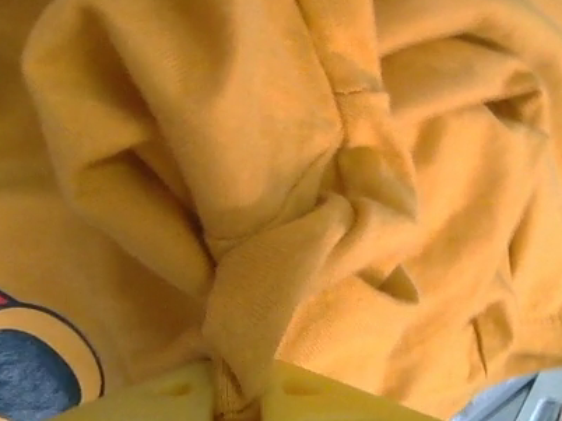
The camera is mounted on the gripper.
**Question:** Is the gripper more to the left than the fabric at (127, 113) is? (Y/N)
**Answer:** N

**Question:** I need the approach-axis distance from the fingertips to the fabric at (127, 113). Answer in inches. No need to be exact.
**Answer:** 1 in along the approach axis.

